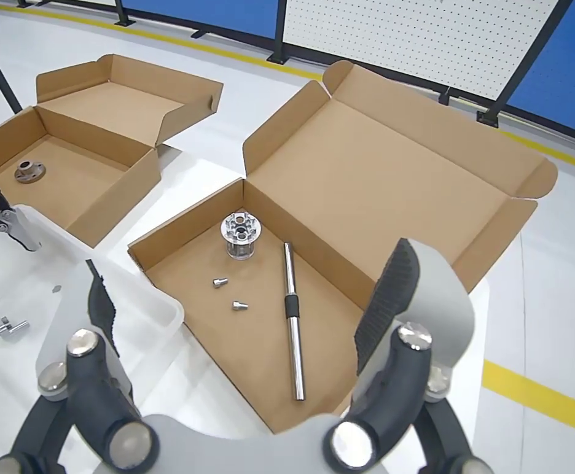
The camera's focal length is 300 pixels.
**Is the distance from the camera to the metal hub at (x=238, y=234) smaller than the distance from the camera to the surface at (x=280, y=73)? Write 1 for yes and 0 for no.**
1

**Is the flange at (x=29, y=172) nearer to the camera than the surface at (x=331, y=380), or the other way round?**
The surface at (x=331, y=380) sits closer.

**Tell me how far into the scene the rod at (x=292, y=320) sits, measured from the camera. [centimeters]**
39.2 cm or so.

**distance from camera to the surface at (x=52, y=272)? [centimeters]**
The depth is 40.7 cm.

